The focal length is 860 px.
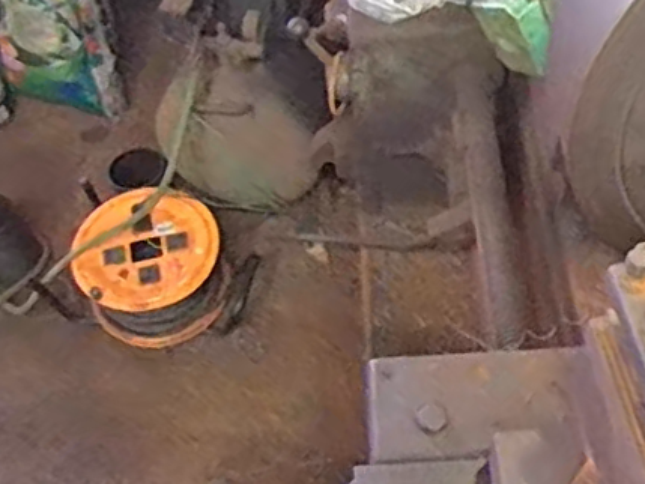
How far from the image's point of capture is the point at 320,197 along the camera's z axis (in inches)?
70.00

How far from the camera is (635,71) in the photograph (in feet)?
1.843

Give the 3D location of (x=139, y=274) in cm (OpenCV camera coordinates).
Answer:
(-34.4, 6.1, 163.8)

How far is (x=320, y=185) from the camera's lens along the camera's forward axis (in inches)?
70.00

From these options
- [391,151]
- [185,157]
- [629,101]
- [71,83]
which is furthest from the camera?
[71,83]

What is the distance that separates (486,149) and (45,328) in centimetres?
104.9

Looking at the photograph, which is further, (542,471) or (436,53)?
(436,53)

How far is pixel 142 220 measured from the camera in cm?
161.5

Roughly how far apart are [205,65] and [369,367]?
904mm

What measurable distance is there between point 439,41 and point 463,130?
5.77 inches

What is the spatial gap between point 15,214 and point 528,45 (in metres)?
1.195

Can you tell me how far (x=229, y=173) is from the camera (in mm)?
1571

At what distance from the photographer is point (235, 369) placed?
1640 millimetres

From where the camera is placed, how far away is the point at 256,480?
1.594m

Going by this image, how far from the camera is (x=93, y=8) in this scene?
1.882 m

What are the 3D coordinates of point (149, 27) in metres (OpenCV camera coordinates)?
(-0.380, -0.471, 1.917)

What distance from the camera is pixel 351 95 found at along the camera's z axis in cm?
115.9

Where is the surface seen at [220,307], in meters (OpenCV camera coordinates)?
(-0.200, 0.128, 1.705)

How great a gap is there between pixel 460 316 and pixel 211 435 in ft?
1.867

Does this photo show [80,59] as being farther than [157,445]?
Yes

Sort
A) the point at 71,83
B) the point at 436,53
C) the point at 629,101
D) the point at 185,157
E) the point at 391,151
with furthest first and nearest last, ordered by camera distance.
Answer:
the point at 71,83 → the point at 185,157 → the point at 391,151 → the point at 436,53 → the point at 629,101

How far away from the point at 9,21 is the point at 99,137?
1.060 feet
